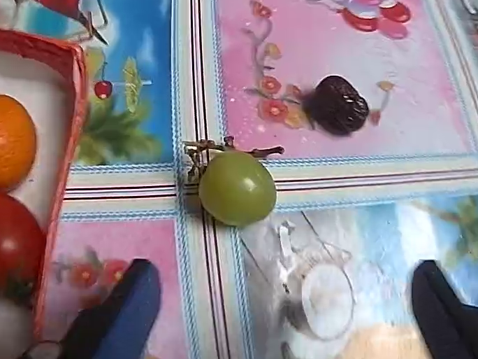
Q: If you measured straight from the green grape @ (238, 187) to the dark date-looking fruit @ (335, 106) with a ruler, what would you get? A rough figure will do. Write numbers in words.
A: two inches
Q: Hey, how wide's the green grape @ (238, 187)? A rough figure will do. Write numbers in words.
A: one inch
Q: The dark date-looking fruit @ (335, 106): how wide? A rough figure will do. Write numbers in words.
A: one inch
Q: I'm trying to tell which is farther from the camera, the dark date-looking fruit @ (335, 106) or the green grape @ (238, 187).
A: the dark date-looking fruit
